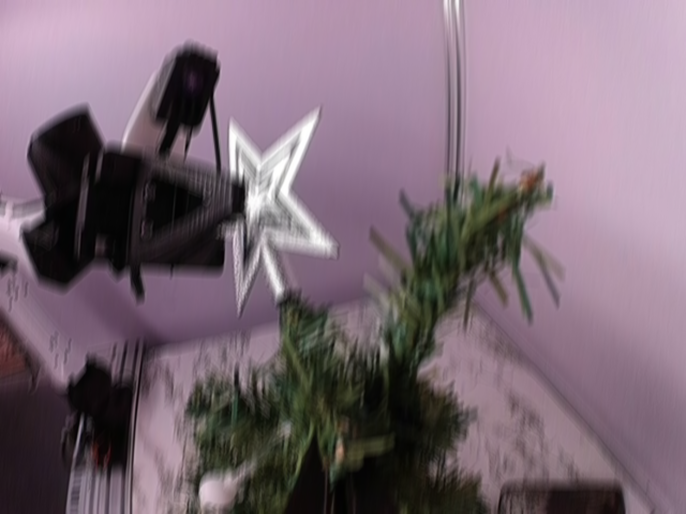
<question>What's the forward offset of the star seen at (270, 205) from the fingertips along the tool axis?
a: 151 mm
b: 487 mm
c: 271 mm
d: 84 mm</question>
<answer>d: 84 mm</answer>
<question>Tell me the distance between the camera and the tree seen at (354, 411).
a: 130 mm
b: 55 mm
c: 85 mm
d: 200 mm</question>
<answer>c: 85 mm</answer>
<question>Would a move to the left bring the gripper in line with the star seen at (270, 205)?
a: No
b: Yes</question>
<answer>b: Yes</answer>
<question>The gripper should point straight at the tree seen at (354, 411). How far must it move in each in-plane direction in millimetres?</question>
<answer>right 4 mm and up 16 mm</answer>
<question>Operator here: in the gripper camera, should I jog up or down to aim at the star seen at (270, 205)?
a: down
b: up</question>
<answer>b: up</answer>
